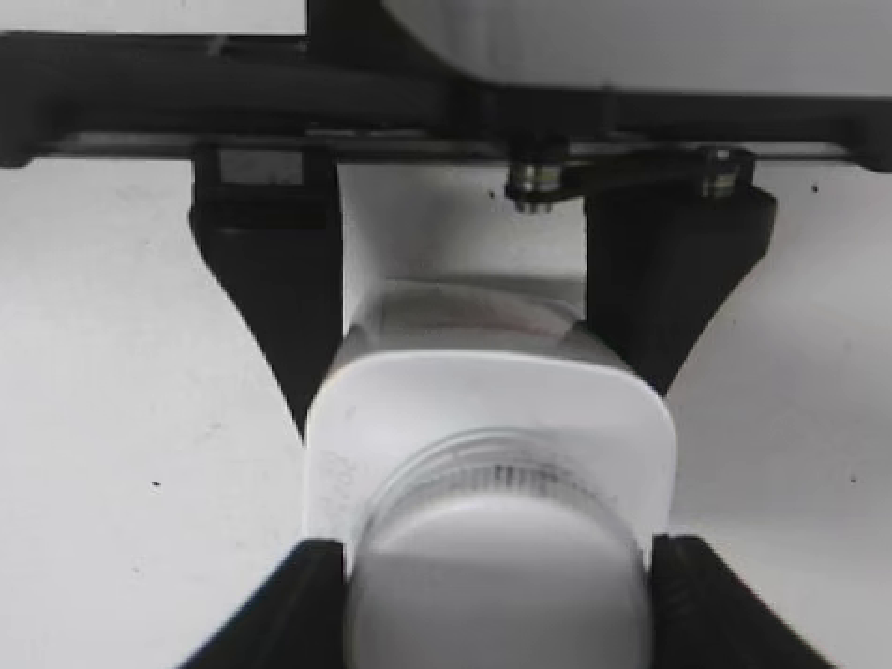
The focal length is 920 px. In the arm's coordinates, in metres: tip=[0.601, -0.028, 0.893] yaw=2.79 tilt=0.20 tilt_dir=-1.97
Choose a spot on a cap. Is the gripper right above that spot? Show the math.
Cap: at (497, 658)
Spot straight below the gripper: (501, 608)
Gap right in the image ~ -0.001 m
Gap up in the image ~ -0.004 m
Image right, in the arm's axes = (cos(yaw), sin(yaw)) = (cos(2.79), sin(2.79)) = (-0.939, 0.344)
Image up, in the arm's axes = (-sin(yaw), cos(yaw)) = (-0.344, -0.939)
Move = gap right * image right + gap up * image up = -0.001 * (-0.939, 0.344) + (-0.004) * (-0.344, -0.939) = (0.002, 0.003) m
Goal = tip + move = (0.601, -0.028) + (0.002, 0.003) = (0.603, -0.025) m
Length of the move = sqrt(0.002**2 + 0.003**2) = 0.004 m
Lined up (within 0.02 m)? 0.004 < 0.02, so yes
